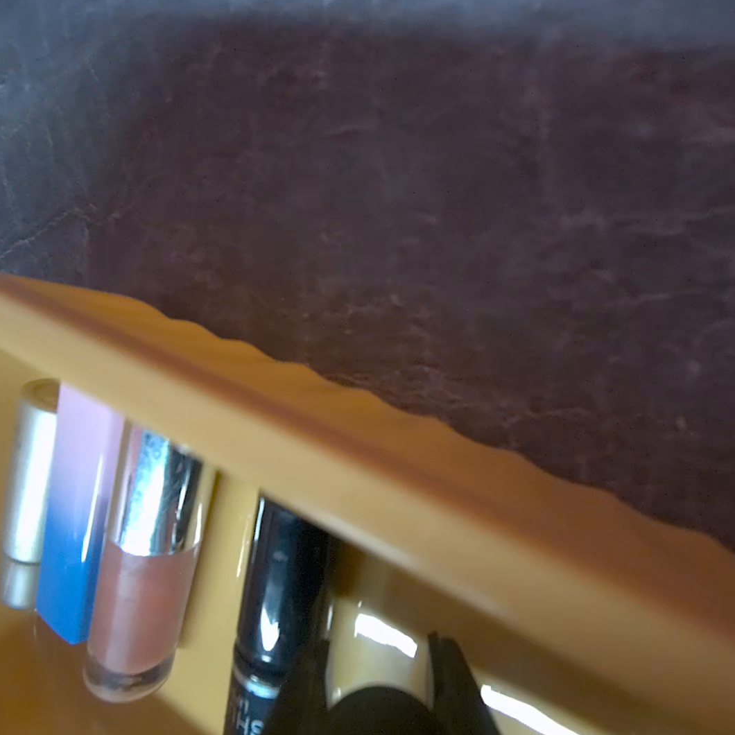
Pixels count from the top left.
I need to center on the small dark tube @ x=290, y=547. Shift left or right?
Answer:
Confirmed: left.
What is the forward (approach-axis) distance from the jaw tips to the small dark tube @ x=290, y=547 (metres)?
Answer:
0.011 m along the approach axis.
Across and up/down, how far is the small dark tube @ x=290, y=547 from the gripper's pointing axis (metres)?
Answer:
Move 0.018 m left and 0.020 m up.
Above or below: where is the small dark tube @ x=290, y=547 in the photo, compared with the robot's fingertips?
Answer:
The small dark tube @ x=290, y=547 appears above the robot's fingertips in the photo.
